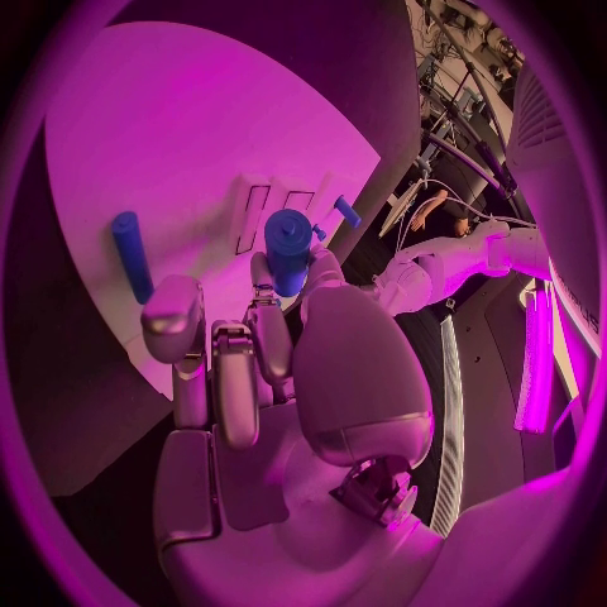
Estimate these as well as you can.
camera depth of the surface at 445,373 ... 71.2 inches
the surface at 243,135 to the surface at 283,132 dist ... 1.4 inches
camera range to the surface at 283,132 ... 4.0 inches
depth of the surface at 369,157 ... 8.8 inches
farther item, the surface at 388,156 vs the surface at 243,135 ... the surface at 388,156
the surface at 213,165 depth (from camera) ... 3.3 inches
